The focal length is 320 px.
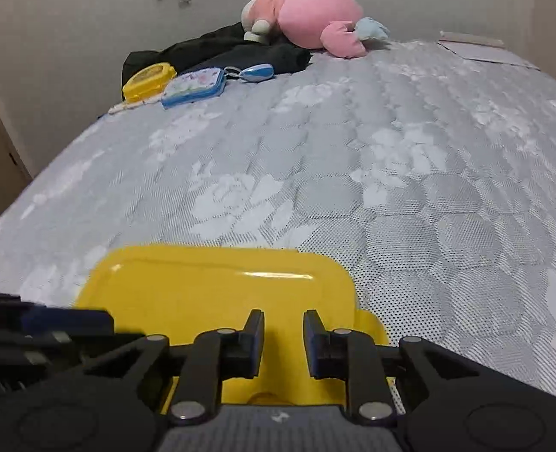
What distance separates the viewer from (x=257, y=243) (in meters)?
0.31

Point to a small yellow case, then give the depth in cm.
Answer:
[149,79], 76.8 cm

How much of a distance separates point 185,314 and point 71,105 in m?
1.85

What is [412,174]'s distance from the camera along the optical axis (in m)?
0.35

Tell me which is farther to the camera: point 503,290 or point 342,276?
point 503,290

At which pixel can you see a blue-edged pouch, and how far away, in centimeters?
(194, 85), 67.5 centimeters

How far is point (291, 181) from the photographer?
380 millimetres

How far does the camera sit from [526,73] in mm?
644

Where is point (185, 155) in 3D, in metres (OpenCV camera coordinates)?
(-0.145, -0.111, 0.479)

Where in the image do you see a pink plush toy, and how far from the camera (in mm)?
(311, 18), 777 mm

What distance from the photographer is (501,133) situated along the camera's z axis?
1.314ft

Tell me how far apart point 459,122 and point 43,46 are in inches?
77.35

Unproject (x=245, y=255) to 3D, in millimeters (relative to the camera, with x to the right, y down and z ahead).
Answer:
(-21, 19, 209)

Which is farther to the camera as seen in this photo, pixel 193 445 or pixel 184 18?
pixel 184 18

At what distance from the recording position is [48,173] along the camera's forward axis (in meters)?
0.57

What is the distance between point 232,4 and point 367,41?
0.59m

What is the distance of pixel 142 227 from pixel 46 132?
1.91m

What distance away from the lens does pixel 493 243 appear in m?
0.26

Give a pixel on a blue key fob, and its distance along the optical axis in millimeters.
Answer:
[255, 71], 685 millimeters

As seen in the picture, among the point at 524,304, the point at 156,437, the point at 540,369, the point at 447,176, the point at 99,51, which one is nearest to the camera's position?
the point at 156,437

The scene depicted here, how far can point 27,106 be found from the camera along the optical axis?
1474 millimetres
